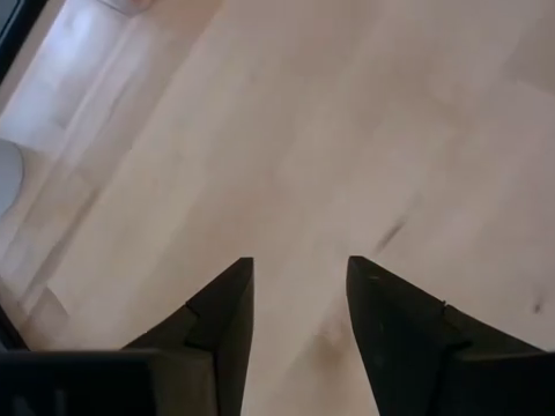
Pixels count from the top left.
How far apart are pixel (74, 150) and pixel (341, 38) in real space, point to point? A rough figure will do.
28 centimeters.

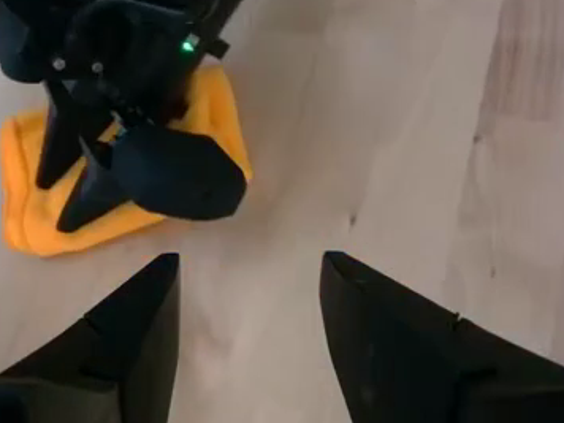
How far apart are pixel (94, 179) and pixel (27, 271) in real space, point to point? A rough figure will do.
10 centimeters.

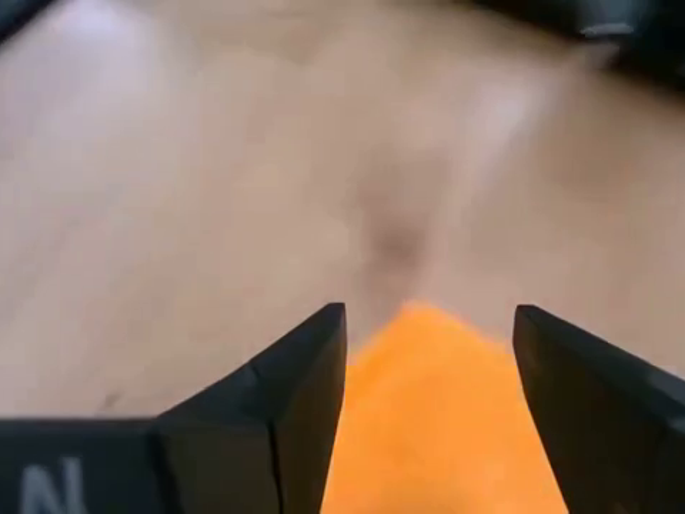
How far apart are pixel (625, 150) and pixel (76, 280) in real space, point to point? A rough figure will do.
29 centimeters.

